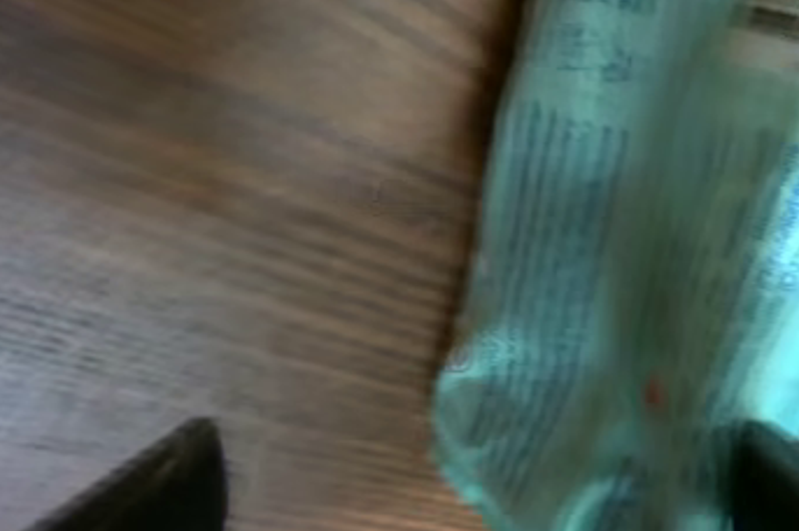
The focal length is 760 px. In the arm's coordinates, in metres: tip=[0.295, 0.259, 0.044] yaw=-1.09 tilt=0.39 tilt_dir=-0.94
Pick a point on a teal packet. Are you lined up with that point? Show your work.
Teal packet: pixel (739, 213)
Where the gripper would land: (375, 286)
Gap right in the image ≈ 0.031 m
Gap up in the image ≈ 0.033 m
Image right, in the arm's axes = (cos(yaw), sin(yaw)) = (cos(-1.09), sin(-1.09)) = (0.462, -0.887)
Image up, in the arm's axes = (-sin(yaw), cos(yaw)) = (0.887, 0.462)
Move = gap right × image right + gap up × image up = 0.031 × (0.462, -0.887) + 0.033 × (0.887, 0.462) = (0.044, -0.012) m
New position = tip + move = (0.295, 0.259) + (0.044, -0.012) = (0.339, 0.247) m
Length of the move = √(0.044² + (-0.012)²) = 0.046 m
Lined up (within 0.02 m)? 0.046 ≥ 0.02, so no
